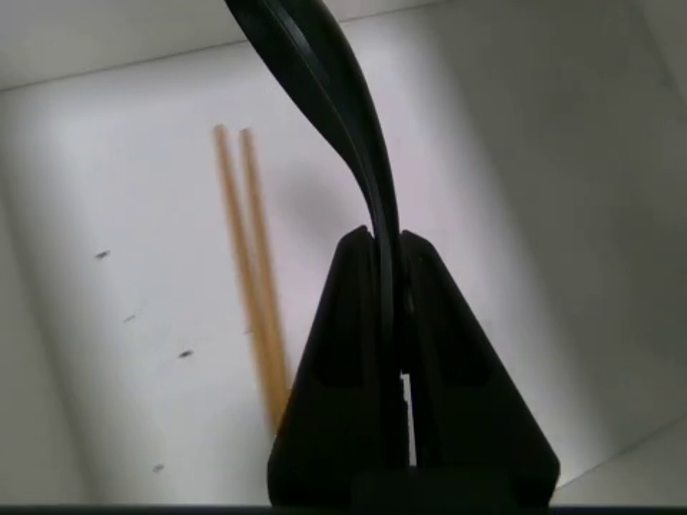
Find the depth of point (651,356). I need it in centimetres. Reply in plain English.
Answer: 26 centimeters or so.
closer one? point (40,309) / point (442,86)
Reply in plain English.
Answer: Looks like point (40,309).
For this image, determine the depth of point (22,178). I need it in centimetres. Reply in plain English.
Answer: Approximately 23 centimeters.
